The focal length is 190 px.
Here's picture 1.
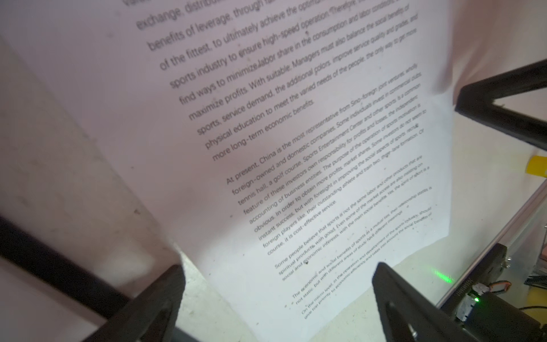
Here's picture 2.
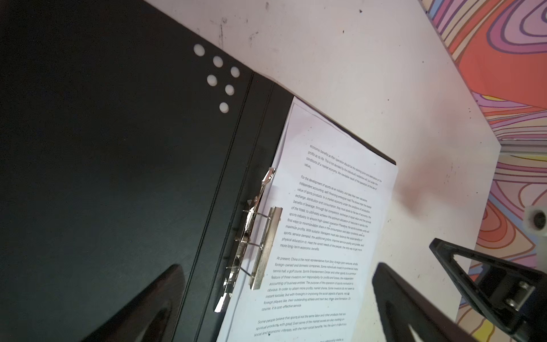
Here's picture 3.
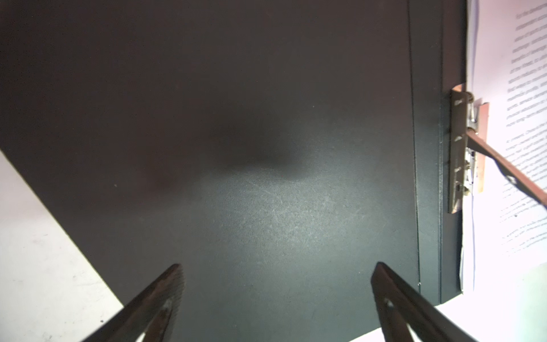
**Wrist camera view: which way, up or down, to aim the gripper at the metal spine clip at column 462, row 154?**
up

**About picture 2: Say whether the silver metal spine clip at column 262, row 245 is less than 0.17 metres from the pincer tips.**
yes

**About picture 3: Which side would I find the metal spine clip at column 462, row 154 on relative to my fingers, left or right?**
right

